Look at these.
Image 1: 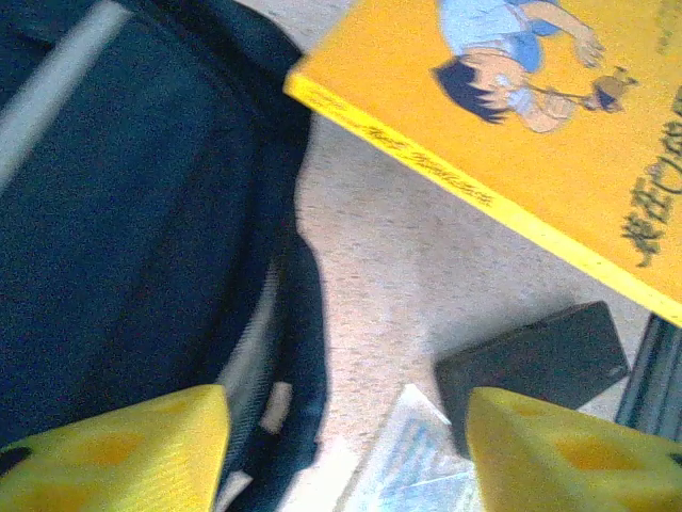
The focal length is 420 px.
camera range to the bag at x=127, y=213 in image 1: 15.3 cm
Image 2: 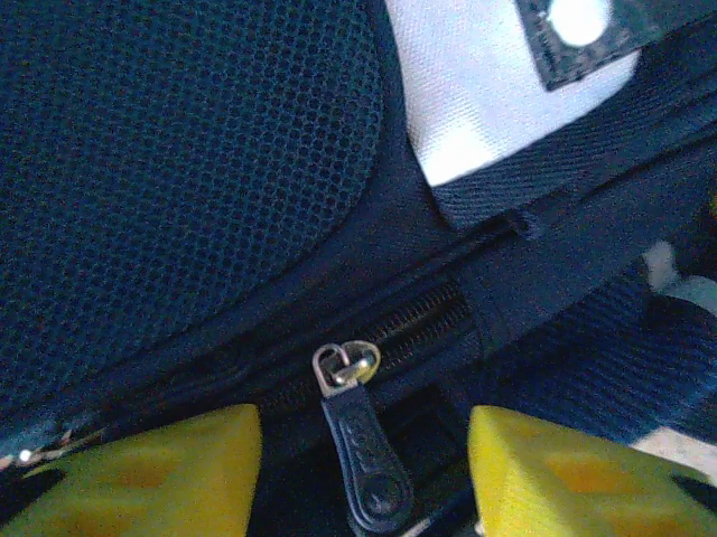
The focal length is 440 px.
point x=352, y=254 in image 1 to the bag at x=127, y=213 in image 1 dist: 15.2 cm
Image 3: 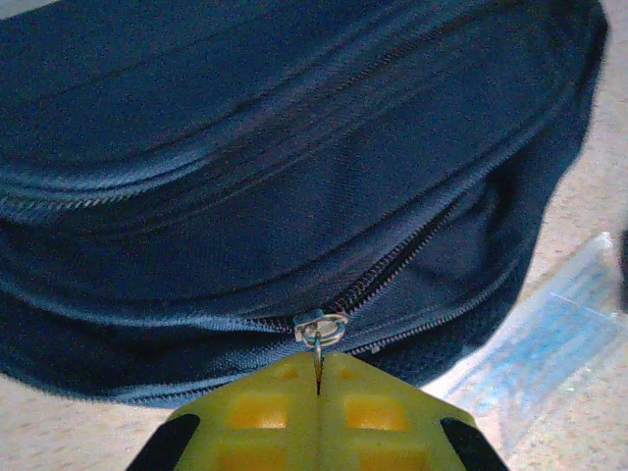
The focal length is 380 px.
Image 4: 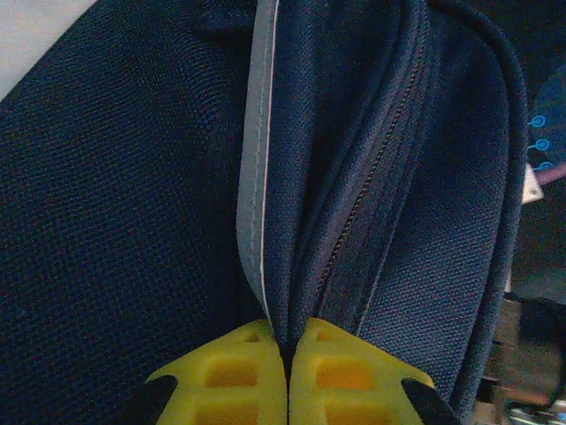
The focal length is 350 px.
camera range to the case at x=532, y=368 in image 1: 29.8 cm
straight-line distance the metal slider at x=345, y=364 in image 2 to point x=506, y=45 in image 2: 8.0 cm
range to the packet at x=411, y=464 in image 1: 26.0 cm
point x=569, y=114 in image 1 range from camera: 17.3 cm
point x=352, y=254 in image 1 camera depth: 27.7 cm
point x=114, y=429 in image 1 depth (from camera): 7.0 cm
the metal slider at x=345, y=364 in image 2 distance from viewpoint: 9.6 cm
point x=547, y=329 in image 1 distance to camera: 31.7 cm
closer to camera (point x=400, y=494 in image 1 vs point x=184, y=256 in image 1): point x=184, y=256 in image 1
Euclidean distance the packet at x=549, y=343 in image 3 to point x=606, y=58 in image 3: 22.5 cm
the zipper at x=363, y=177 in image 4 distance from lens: 9.5 cm
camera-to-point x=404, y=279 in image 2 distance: 10.2 cm
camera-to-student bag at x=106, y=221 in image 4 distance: 11.1 cm
